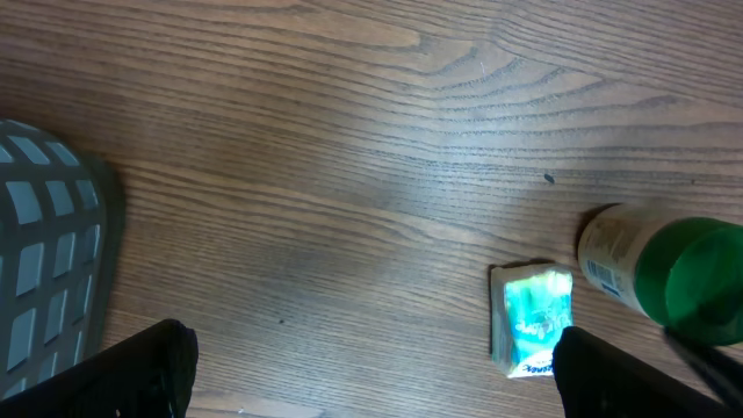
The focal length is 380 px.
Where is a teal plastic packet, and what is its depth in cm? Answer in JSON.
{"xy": [529, 288], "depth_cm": 24.9}
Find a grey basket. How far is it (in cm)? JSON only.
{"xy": [55, 222], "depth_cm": 17.8}
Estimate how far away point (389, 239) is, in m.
0.27
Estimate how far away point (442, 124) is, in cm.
26.0
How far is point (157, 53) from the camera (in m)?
0.25
